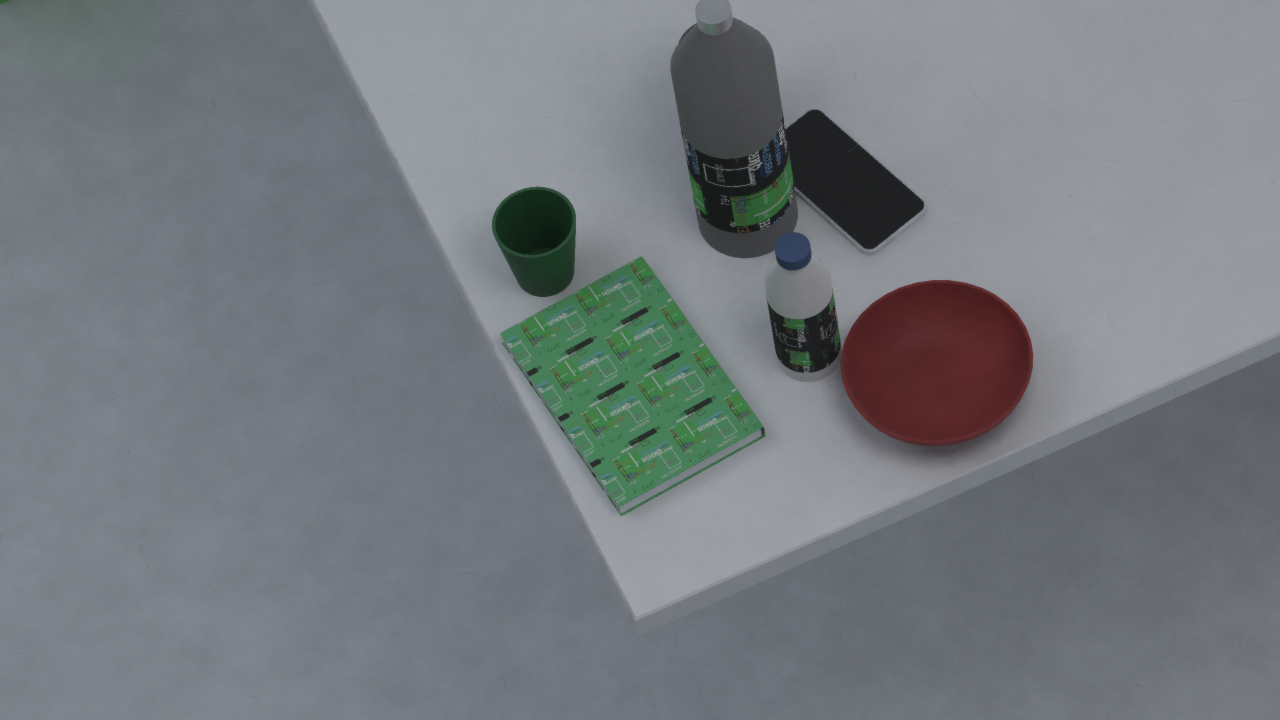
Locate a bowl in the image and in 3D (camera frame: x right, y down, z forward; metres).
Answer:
(937,362), at (0.254, 0.002, 4.950)

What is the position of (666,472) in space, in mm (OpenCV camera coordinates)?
(22, 95, 4906)

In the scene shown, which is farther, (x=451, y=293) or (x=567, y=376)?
(x=451, y=293)

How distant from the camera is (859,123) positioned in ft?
16.715

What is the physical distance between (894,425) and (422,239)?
3.365 ft

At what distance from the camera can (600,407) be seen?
4.947 meters

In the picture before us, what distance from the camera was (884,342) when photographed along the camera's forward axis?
16.256ft

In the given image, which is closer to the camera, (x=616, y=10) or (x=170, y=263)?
(x=616, y=10)

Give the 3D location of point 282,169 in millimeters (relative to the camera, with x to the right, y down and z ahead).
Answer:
(-363, -194, 5887)

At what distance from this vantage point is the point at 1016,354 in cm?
492.5

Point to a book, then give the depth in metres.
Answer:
(632,385), 4.956 metres

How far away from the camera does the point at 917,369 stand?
494.8cm

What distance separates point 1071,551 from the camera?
5550mm

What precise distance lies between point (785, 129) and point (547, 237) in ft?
0.801

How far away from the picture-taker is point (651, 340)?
497.8 cm

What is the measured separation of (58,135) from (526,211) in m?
1.054

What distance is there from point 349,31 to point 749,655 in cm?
75.5

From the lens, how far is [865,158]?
506.4 cm

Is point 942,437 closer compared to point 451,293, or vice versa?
point 942,437
